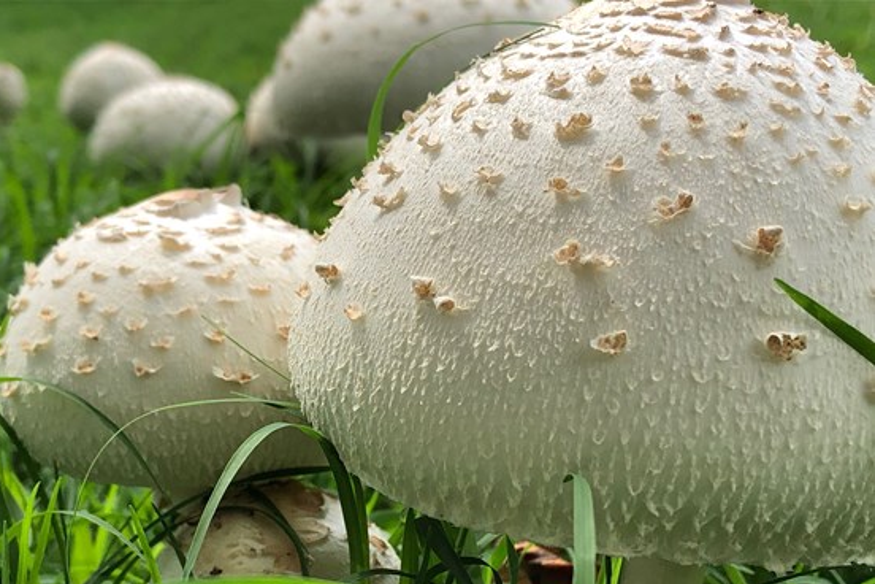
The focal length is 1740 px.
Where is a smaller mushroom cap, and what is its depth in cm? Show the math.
Position in the image: (157, 343)
Opposite edges: (27, 445), (306, 232)
Span in pixels = sqrt((306 - 27)**2 + (445 - 232)**2) = 351 px
Physical span ~ 10.5 cm
Depth = focal length * physical span / span in pixels = 1740 * 10.5 / 351 = 52.1 cm
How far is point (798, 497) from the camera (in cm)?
40.3
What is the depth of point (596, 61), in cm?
44.0
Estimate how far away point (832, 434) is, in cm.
40.2
